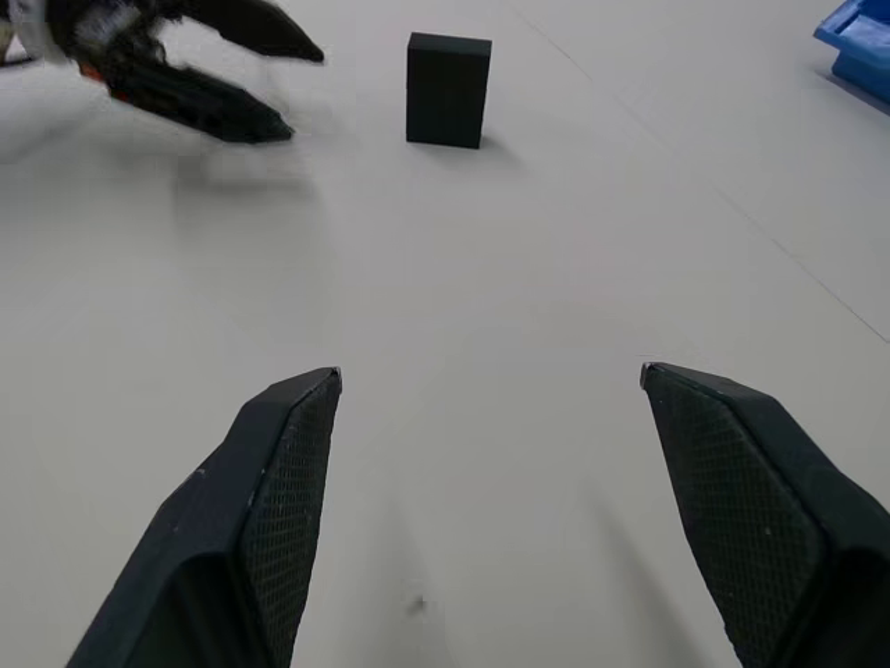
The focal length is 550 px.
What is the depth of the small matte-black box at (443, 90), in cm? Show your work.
Physical size ≈ 4.0 cm
Edge pixels: (407, 86), (486, 95)
Size in the image = sqrt((486 - 407)^2 + (95 - 86)^2) = 80 px
Distance = focal length * physical size / size in the image = 550 * 4.0 / 80 = 27.5 cm
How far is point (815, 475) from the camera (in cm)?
6.4
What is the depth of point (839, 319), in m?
0.244
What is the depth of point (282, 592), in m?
0.069
